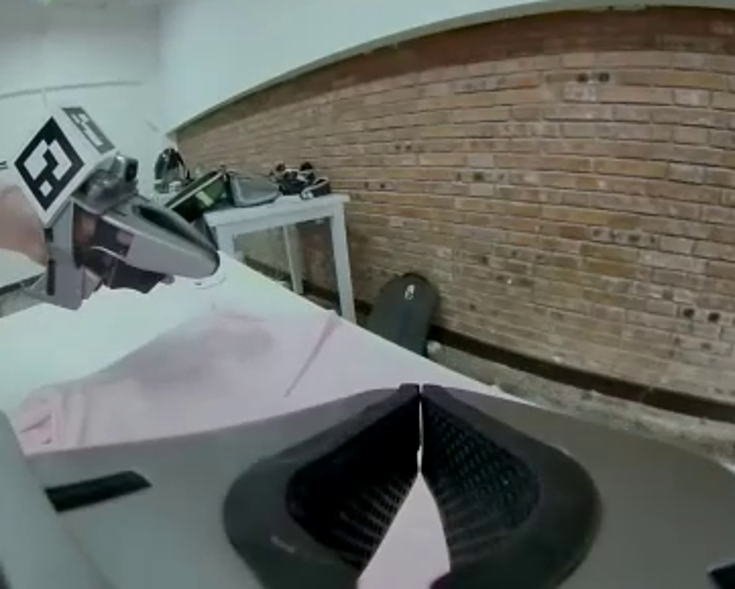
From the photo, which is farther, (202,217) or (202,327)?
(202,217)

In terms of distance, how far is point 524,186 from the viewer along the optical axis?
0.968 meters

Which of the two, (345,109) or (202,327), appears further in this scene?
(345,109)

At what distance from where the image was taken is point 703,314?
2.238 ft

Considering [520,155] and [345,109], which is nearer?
[520,155]

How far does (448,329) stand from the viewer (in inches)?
58.57

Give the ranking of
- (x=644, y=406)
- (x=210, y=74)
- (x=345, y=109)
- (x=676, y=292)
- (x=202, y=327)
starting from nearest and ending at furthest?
(x=202, y=327), (x=676, y=292), (x=644, y=406), (x=345, y=109), (x=210, y=74)

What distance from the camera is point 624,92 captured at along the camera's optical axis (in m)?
0.609

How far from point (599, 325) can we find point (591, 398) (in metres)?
0.325

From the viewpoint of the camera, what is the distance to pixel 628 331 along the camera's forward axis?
35.31 inches

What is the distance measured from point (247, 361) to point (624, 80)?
3.851 feet

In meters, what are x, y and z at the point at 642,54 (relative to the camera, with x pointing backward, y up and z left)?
(-0.514, 0.699, -0.810)

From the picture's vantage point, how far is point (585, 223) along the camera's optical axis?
870 mm

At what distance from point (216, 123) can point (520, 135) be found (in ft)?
8.750

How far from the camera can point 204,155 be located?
2.843m

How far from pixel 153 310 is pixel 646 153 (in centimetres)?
127.9

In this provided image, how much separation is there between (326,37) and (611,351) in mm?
1858

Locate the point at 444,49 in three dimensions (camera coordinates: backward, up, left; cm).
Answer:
(-93.7, 94.8, -27.5)

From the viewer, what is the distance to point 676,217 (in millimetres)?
648

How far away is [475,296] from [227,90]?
222.6cm

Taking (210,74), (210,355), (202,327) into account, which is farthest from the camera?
(210,74)

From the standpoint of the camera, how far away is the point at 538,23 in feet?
2.215

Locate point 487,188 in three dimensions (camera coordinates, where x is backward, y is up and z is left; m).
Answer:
(-1.070, 0.402, -0.459)
